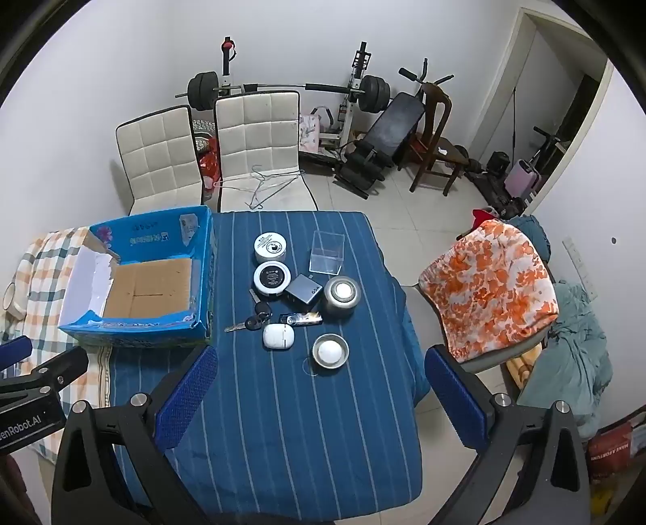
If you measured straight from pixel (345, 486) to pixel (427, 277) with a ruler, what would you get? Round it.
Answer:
It's about 71 centimetres.
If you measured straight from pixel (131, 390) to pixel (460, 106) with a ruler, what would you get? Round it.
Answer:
It's about 297 centimetres.
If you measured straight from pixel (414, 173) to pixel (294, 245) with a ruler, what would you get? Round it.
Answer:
It's about 201 centimetres.
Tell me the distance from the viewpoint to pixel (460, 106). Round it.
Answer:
178 centimetres.
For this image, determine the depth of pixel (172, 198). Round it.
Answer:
It's 100 centimetres away.
